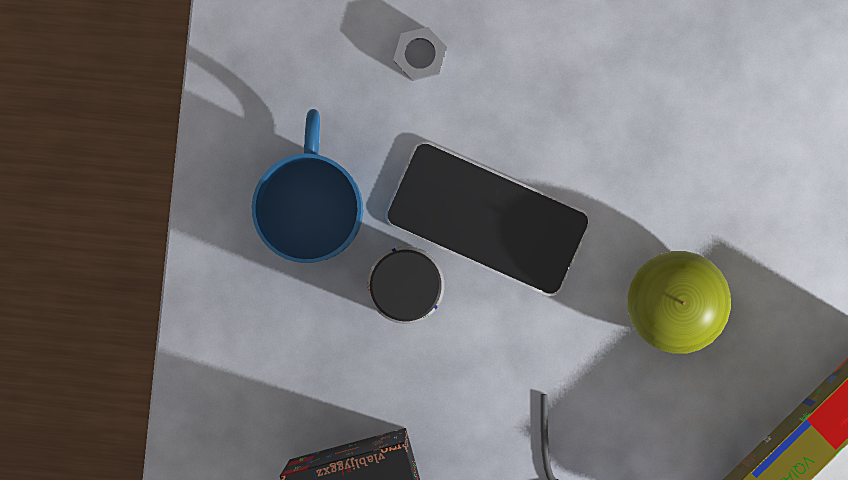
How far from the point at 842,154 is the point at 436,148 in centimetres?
32.9

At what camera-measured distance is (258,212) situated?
2.351 meters

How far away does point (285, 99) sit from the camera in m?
2.393

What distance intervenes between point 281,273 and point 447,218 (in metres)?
0.142

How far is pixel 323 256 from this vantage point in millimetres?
2311

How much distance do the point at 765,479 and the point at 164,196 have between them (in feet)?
3.695

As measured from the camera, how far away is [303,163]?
94.03 inches

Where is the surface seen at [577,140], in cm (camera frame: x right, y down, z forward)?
(12.4, -8.1, 239.3)

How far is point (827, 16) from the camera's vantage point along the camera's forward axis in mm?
2393

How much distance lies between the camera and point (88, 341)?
3.263 m

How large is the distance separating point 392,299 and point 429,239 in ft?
0.439

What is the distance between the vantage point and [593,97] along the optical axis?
2.393 metres

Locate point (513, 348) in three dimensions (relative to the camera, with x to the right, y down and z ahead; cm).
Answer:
(7.3, 8.8, 239.2)

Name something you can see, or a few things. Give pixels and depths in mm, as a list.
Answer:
- mug (307, 203): 2388 mm
- nut (427, 37): 2372 mm

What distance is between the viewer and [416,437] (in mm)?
2392
